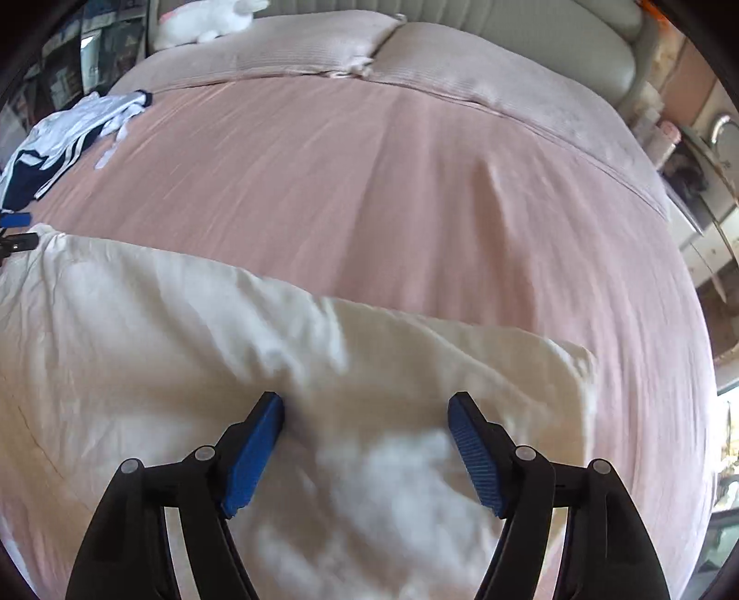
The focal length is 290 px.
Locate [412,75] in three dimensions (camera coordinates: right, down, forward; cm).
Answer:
(6.0, -34.4, 28.9)

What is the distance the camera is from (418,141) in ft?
0.738

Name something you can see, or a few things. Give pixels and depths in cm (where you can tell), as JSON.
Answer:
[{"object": "headboard", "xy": [531, 37]}, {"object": "pink bed", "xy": [369, 184], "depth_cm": 18.8}]

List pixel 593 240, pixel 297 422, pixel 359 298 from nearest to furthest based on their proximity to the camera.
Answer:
pixel 297 422
pixel 359 298
pixel 593 240

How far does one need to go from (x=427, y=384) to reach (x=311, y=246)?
0.099m

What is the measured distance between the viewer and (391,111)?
251 millimetres

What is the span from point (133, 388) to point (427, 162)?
0.257m

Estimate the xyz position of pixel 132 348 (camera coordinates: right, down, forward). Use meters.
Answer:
(-0.123, 0.015, 0.111)

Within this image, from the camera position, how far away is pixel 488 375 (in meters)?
0.122

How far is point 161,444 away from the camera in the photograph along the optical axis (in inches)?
3.75

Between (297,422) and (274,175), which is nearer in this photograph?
(297,422)

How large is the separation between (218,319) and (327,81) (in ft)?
1.195

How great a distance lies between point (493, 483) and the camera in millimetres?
65

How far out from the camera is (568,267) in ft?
0.585

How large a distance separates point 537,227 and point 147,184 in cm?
33.5

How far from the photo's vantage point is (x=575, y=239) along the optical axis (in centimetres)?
19.5

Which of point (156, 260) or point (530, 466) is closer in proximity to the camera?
point (530, 466)

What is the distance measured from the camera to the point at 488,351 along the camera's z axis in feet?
0.424
